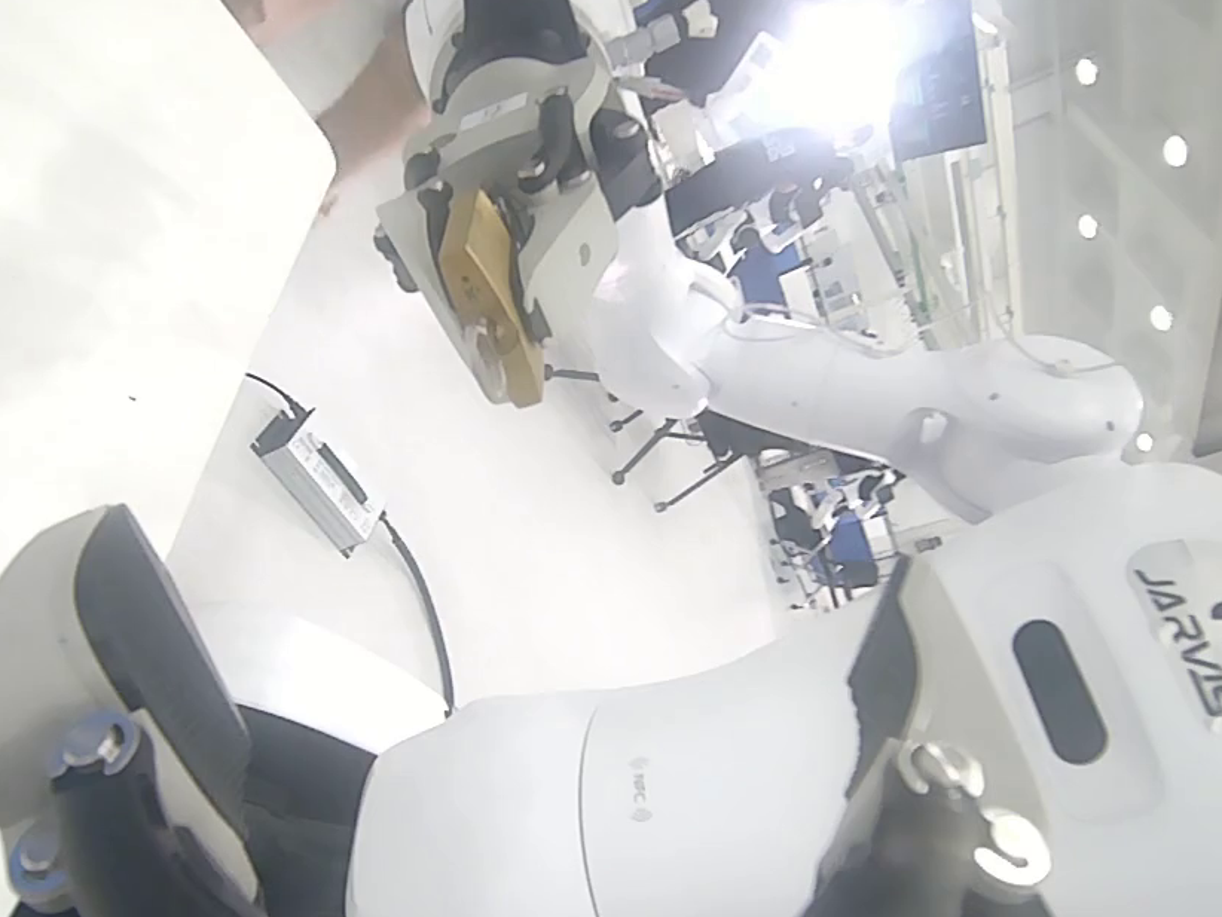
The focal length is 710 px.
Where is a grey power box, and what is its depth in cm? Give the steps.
Position in the image: (302, 462)
Endpoints: (271, 420), (370, 532)
Size in the image = sqrt((370 - 271)^2 + (532 - 420)^2) = 149 px
True size ≈ 27.6 cm
Distance = focal length * true size / size in the image = 710 * 27.6 / 149 = 131.5 cm
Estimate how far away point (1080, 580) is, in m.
0.327
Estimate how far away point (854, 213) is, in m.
4.835
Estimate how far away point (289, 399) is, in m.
1.341
